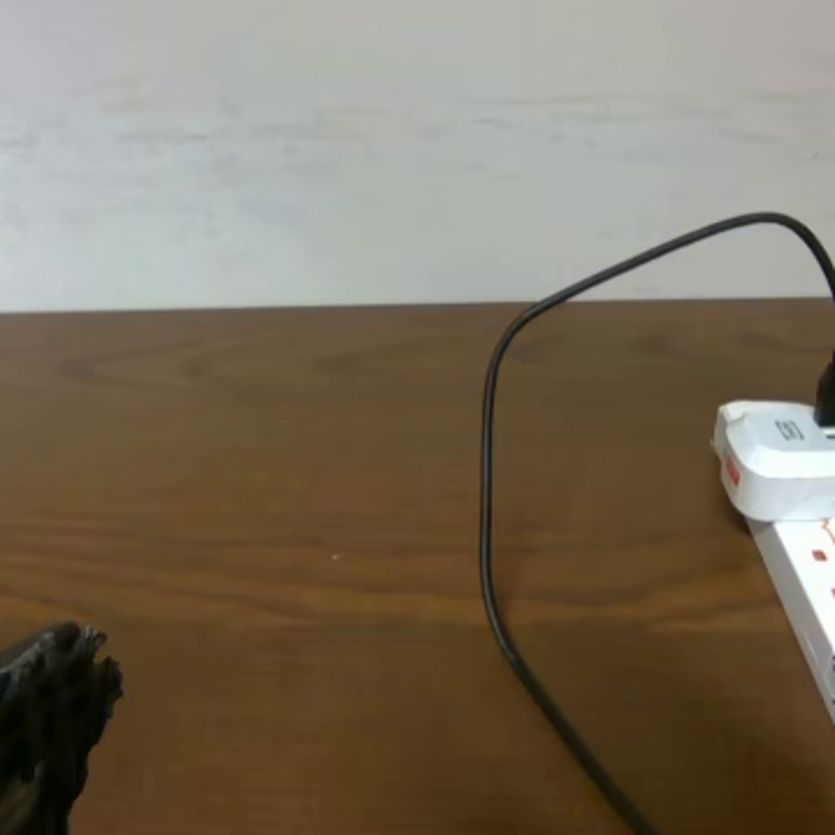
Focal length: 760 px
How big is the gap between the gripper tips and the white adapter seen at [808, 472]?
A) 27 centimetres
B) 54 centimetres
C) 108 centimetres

A

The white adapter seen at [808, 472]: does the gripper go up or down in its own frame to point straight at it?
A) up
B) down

B

